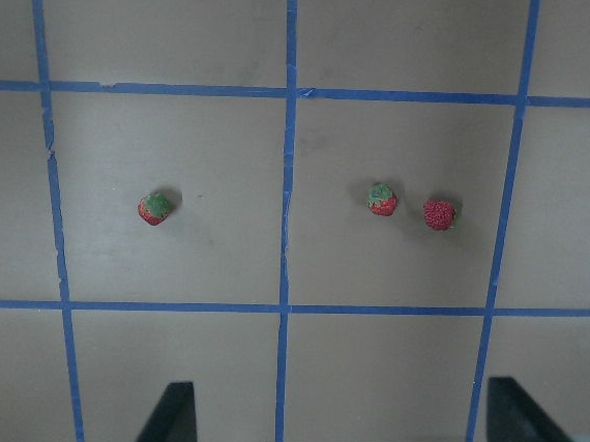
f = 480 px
distance camera to the point at (460, 161) ... 50.7 cm
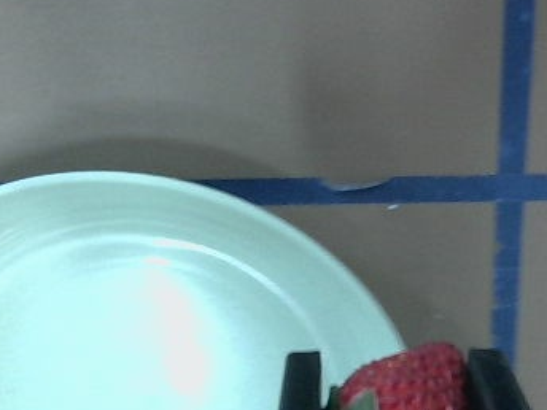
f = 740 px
distance camera to the point at (215, 385) ... 27.5 cm
